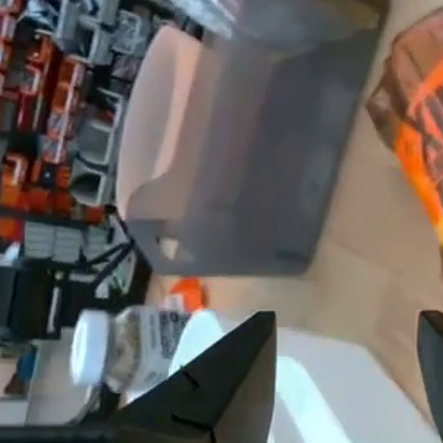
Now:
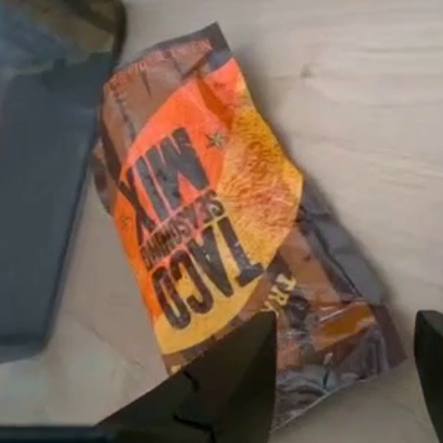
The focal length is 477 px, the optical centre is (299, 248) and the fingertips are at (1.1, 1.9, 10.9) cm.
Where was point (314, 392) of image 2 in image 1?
out of view
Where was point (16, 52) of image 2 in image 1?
[302, 33]
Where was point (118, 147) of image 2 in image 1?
[405, 90]
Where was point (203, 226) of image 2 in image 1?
out of view
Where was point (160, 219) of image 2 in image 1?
out of view
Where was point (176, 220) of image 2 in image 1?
out of view
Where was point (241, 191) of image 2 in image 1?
out of view
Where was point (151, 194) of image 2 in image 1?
[439, 121]
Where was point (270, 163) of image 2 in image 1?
out of view
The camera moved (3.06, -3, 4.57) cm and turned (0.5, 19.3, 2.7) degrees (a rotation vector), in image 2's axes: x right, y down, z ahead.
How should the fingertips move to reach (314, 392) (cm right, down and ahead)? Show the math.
Match in image 1: out of view, so can't triangulate
Depth by eye ≈ 11.2 cm
Right of the camera = (x − centre x) × depth ÷ focal length = (314 − 299) × 11.2 ÷ 477 = 0.4 cm
Down from the camera = (y − centre y) × depth ÷ focal length = (392 − 248) × 11.2 ÷ 477 = 3.4 cm
From the fingertips = (right, down, depth) − fingertips = (0.4, 3.4, 11.2) − (1.1, 1.9, 10.9) = (-0.7, 1.5, 0.3) cm
If I closed now, would that point be between the fingertips? maybe
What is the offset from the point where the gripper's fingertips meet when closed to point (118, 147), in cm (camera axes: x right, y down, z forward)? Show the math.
Match in image 1: (405, 90)
Lens distortion: small
Without the rotation = (405, 90) rotated by (-0.5, -19.3, -2.7) degrees = (235, 96)
Shift in x = 235 − 118 = 117 px
Pixels from centre = 235 − 299 = -64 px
Depth = (focal length × move right − pixels from centre × move ahead) ÷ shift = (477 × 3.06 − (-64) × 4.57) ÷ 117 = (1459.62 − (-292.48)) ÷ 117 = 1752.1 ÷ 117 = 15.0 cm
Right of the camera = (x − centre x) × depth ÷ focal length = (118 − 299) × 15.0 ÷ 477 = -5.7 cm
Down from the camera = (y − centre y) × depth ÷ focal length = (147 − 248) × 15.0 ÷ 477 = -3.2 cm
From the fingertips = (right, down, depth) − fingertips = (-5.7, -3.2, 15.0) − (1.1, 1.9, 10.9) = (-6.8, -5.1, 4.1) cm
If I closed now, would that point be between the fingertips? no
